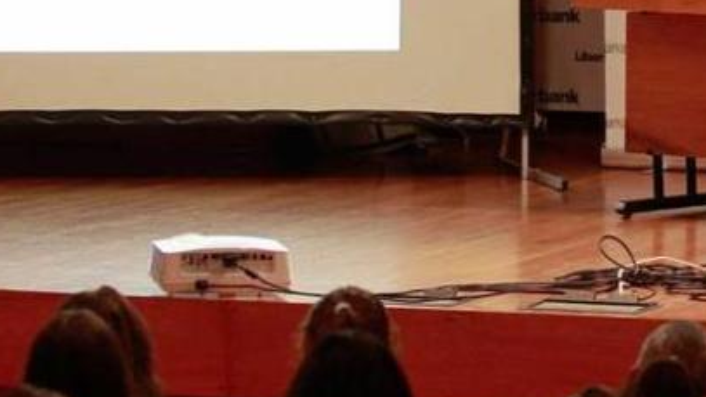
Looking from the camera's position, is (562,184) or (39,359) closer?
(39,359)

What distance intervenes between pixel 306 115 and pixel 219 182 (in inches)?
17.8

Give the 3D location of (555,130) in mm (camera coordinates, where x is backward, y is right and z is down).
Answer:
(-19569, 952, -317)

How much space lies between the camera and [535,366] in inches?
457

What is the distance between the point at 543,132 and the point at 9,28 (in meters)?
3.27

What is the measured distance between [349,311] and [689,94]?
259 inches

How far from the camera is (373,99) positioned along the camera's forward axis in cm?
1705

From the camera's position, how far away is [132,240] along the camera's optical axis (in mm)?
14384

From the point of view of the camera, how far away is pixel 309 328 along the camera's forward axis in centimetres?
868

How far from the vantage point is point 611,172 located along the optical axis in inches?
694

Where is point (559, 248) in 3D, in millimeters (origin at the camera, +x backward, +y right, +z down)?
(-13919, 688, 168)

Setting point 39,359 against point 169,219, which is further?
point 169,219

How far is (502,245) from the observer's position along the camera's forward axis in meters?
14.1

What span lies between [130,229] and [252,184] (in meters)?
2.28

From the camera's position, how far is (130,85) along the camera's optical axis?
17.0 m

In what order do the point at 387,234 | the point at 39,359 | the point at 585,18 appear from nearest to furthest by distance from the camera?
the point at 39,359
the point at 387,234
the point at 585,18

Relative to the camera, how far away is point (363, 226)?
15.0m

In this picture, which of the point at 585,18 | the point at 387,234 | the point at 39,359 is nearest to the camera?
the point at 39,359

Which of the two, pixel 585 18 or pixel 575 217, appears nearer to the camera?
pixel 575 217

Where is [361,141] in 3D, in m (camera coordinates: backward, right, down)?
(-18.54, 0.04, -0.25)

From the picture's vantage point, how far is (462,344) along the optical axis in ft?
38.3

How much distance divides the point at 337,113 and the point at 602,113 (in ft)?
8.68

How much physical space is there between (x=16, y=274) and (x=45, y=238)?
57.7 inches
